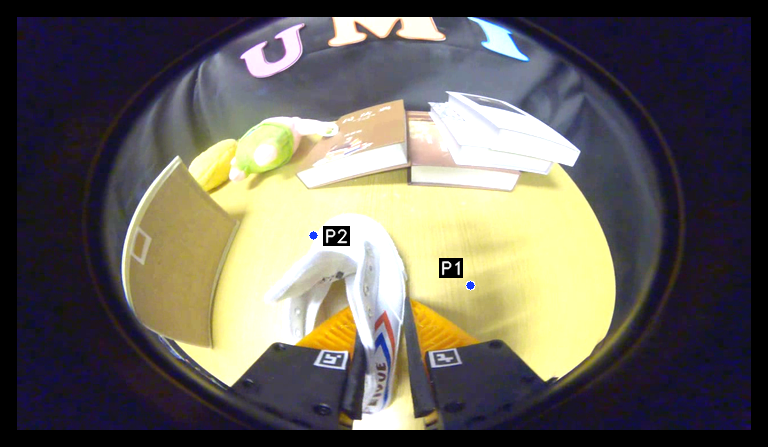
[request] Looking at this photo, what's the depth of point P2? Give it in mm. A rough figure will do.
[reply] ~232 mm
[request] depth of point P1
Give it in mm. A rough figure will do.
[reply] ~176 mm
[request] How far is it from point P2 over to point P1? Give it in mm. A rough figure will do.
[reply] ~201 mm
